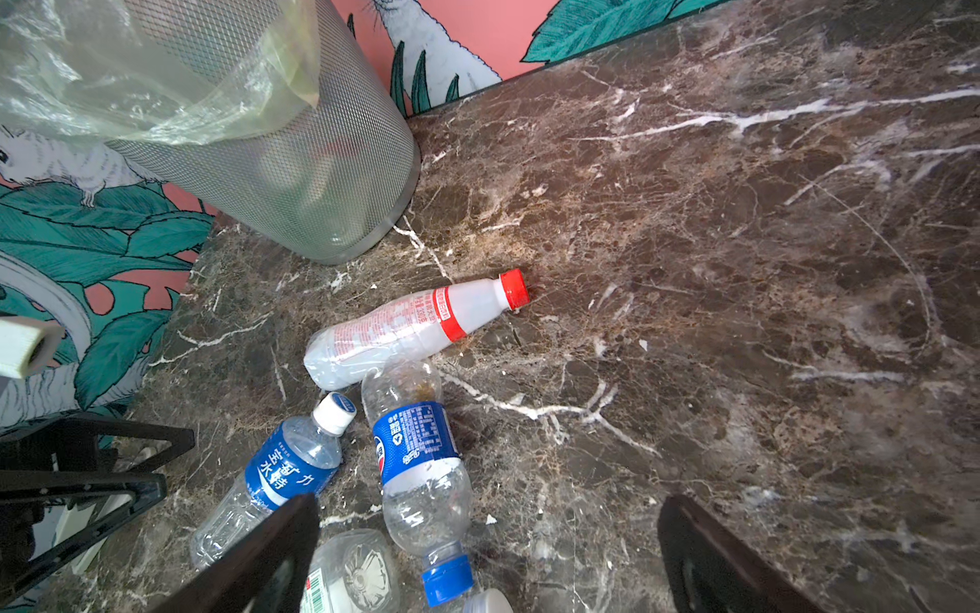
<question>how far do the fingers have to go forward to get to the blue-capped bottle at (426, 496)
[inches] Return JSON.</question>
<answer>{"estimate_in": 3.5}</answer>
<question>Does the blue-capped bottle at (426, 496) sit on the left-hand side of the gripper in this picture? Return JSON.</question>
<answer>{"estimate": true}</answer>
